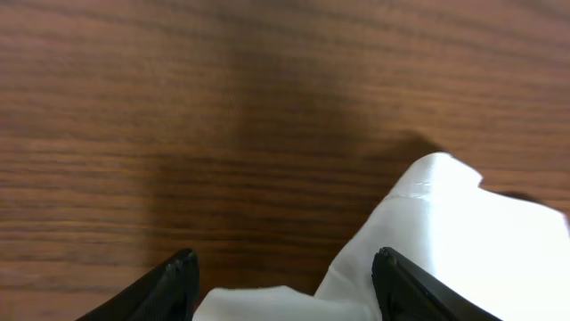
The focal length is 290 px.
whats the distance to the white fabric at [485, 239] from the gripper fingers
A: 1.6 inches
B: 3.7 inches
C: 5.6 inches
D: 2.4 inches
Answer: B
